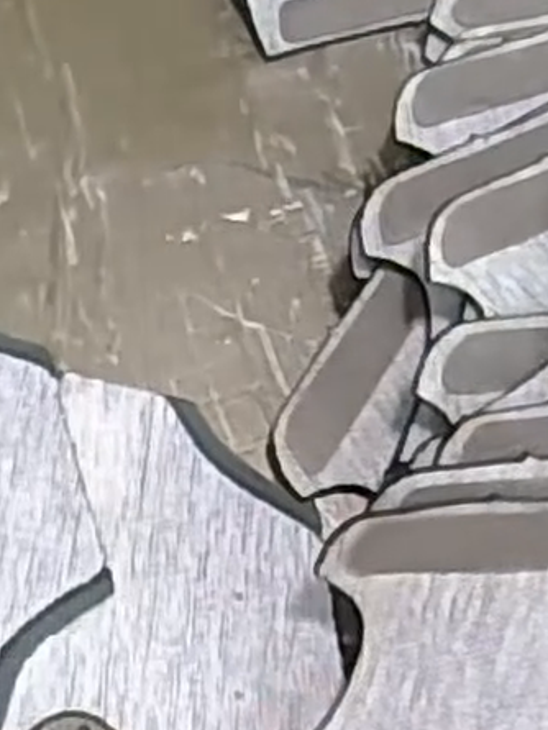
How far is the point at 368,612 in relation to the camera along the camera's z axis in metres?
0.342

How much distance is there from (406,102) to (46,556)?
17.8 cm

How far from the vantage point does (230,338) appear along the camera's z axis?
1.289ft

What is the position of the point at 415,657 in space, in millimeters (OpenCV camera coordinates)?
(38, 77, 341)

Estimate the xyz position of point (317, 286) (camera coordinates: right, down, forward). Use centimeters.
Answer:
(1.4, -2.6, 40.1)

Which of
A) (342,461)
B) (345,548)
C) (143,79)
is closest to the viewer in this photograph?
(345,548)

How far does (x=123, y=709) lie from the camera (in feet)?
1.144

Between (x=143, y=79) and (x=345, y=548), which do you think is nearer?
(x=345, y=548)

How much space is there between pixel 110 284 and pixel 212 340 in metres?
0.038

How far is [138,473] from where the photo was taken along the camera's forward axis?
1.217 ft

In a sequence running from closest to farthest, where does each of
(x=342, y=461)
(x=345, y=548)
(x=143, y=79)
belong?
(x=345, y=548) → (x=342, y=461) → (x=143, y=79)

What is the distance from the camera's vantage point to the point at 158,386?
0.383 meters

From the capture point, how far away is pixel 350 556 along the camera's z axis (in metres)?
0.334

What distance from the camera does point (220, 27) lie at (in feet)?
1.406

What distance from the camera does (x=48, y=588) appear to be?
35.4 centimetres

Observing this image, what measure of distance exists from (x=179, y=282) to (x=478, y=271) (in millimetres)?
97

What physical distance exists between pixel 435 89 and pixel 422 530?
142mm

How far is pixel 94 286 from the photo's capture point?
39.2cm

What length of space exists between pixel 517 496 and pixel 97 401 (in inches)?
5.08

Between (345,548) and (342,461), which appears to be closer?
(345,548)

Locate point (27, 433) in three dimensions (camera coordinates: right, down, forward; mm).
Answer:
(-75, 21, 370)

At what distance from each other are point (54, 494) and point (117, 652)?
0.048 meters
